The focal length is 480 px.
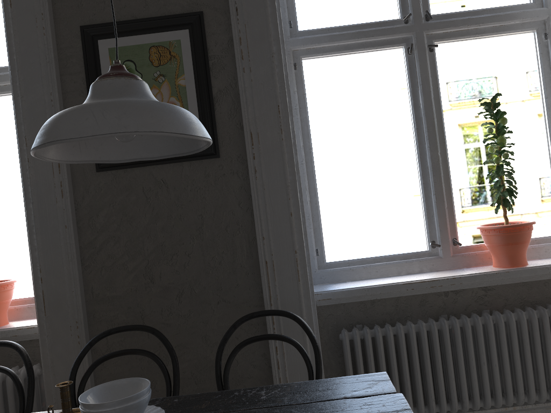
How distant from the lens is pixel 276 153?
6.45 feet

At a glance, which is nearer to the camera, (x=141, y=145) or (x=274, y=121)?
(x=141, y=145)

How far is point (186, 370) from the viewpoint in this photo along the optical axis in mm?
1986

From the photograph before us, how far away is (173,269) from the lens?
1993mm

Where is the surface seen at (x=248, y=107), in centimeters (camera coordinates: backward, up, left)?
(-197, 41, 20)

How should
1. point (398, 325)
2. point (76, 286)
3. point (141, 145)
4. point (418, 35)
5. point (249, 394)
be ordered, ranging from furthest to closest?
1. point (418, 35)
2. point (398, 325)
3. point (76, 286)
4. point (249, 394)
5. point (141, 145)

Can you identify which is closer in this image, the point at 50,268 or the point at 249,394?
the point at 249,394

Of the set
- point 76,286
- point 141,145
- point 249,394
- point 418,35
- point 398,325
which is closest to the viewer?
point 141,145

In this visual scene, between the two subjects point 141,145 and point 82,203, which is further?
point 82,203

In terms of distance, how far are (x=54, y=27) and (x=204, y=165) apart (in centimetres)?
86

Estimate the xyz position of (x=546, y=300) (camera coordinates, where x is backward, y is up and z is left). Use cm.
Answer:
(-220, -43, -116)

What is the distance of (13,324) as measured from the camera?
224 centimetres

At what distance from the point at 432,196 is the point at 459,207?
3817mm

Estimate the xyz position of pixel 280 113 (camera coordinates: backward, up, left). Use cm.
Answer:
(-197, 39, 6)

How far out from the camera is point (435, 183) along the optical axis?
2356 millimetres

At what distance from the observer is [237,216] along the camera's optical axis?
6.54 ft

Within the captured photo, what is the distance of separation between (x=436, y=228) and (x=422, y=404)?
825 millimetres

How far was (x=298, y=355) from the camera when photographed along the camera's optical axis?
1.96m

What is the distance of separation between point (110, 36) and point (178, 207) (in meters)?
0.77

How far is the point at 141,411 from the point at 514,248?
67.3 inches

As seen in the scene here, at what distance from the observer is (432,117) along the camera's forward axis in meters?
2.36

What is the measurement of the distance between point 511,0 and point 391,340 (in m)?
5.50

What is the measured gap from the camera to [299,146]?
93.1 inches
